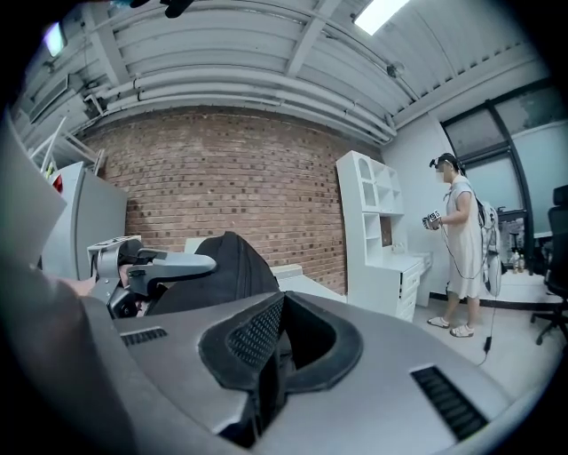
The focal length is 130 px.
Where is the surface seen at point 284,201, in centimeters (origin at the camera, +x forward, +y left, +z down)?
(125.5, 1.1, -24.3)

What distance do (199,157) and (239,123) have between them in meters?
0.569

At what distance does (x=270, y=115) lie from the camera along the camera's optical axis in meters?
1.294

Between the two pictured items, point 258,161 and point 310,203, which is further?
point 310,203

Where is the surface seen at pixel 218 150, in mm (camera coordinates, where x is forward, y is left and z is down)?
(1083, 625, -714)

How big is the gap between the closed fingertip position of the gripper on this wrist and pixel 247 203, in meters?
1.115

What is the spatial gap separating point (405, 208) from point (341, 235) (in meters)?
1.266

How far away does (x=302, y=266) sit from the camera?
1.260 meters

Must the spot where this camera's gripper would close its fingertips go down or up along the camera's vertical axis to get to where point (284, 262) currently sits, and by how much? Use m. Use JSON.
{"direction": "down", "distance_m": 0.273}

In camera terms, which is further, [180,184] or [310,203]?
[310,203]

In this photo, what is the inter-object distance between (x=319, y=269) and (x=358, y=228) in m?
0.562

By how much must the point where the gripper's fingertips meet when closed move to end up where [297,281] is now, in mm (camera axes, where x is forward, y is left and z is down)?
(861, -98, 356)

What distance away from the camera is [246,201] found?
3.735ft

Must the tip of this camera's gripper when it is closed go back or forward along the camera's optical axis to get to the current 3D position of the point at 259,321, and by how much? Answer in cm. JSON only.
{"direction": "back", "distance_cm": 3.4}

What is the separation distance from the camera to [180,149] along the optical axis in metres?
0.960

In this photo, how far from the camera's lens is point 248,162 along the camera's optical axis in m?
1.172

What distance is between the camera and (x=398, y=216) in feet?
5.344

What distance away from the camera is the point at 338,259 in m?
1.412

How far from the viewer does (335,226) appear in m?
1.431

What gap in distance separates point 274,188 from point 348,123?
1458 millimetres

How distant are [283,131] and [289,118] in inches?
10.51

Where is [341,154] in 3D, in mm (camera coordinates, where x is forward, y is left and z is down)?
(1582, -737, -964)

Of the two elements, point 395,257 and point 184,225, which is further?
point 395,257

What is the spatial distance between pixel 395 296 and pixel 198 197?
1823 mm

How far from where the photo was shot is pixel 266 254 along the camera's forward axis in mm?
1158
